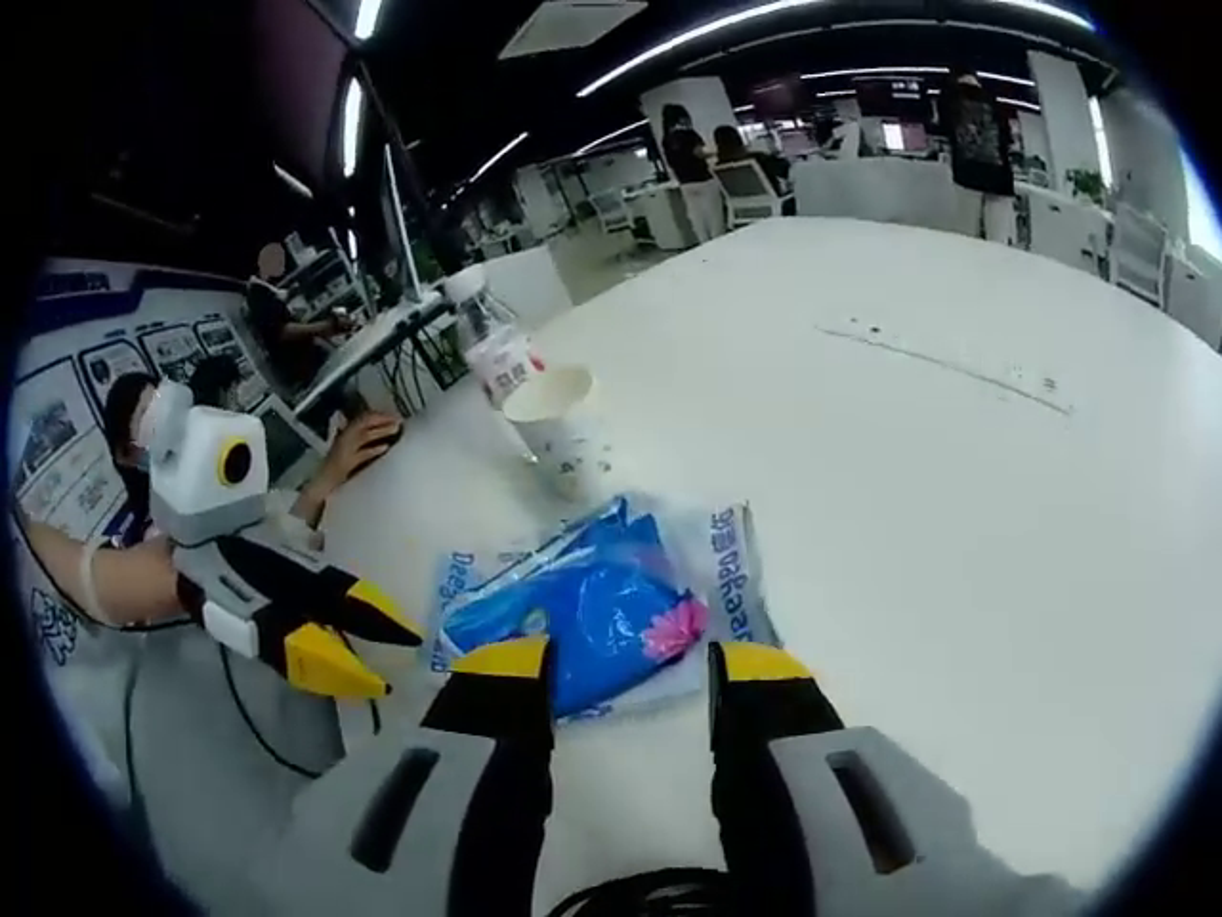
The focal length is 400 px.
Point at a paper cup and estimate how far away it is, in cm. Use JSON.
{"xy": [545, 425], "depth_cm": 24.3}
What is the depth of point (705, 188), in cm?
270.4
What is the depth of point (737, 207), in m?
2.438
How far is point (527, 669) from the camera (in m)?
0.084
